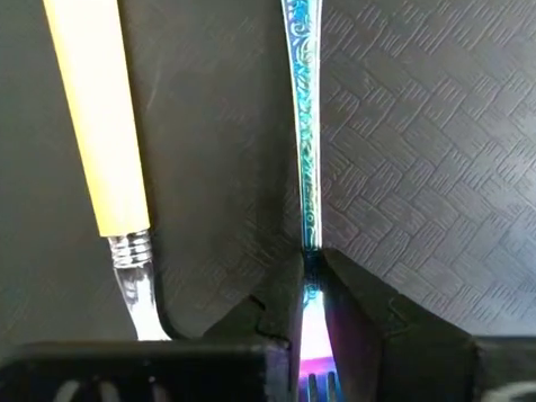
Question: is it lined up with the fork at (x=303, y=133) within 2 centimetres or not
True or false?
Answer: False.

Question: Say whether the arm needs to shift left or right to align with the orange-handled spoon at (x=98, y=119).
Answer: Left.

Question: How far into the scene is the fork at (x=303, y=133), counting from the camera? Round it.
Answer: 10 centimetres.

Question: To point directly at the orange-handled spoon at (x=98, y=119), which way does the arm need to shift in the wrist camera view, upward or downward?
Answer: Up.

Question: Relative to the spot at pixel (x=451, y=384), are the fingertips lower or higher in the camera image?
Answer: Higher.

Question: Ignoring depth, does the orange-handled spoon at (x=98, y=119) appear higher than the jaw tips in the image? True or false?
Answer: True.

